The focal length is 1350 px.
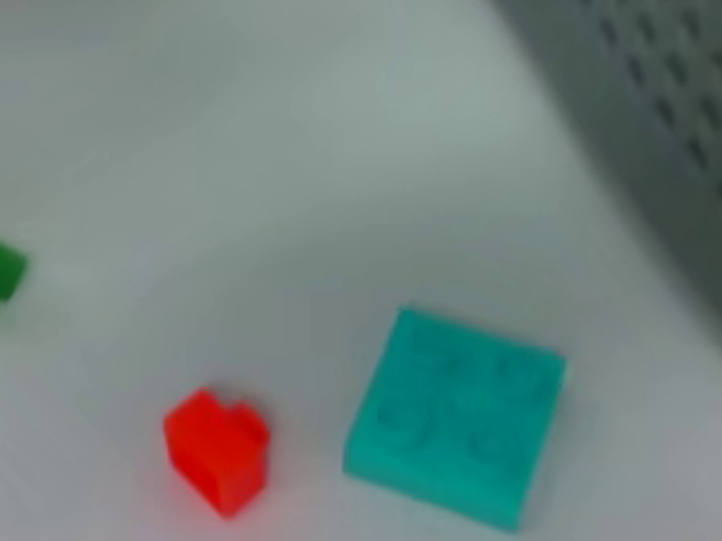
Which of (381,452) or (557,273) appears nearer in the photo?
(381,452)

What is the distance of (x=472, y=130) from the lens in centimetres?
28.7

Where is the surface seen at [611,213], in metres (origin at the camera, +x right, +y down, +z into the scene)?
(0.050, -0.012, 0.274)

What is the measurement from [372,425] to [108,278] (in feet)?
0.212

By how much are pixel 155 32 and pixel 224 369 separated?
0.297ft

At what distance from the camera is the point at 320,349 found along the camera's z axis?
257 mm

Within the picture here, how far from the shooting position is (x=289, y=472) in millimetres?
243

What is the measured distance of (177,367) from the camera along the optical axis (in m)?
0.254

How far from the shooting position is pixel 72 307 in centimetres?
26.2

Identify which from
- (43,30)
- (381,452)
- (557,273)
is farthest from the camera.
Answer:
(43,30)

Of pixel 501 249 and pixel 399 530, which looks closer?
pixel 399 530

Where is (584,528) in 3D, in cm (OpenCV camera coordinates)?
(3.8, 4.4, 23.7)

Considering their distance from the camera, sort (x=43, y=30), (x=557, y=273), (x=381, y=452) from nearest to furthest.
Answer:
(x=381, y=452), (x=557, y=273), (x=43, y=30)

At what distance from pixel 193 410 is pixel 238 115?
80 mm

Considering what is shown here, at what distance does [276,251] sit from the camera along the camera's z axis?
0.269 m

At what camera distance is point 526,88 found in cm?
29.3

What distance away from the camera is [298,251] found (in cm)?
26.9

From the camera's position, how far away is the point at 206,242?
10.64 inches

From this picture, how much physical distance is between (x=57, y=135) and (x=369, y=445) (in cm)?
10.3

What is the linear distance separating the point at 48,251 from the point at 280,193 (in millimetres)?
49

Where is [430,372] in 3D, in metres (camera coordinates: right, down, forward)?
(0.012, 0.018, 0.243)

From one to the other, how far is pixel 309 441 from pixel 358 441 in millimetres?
14
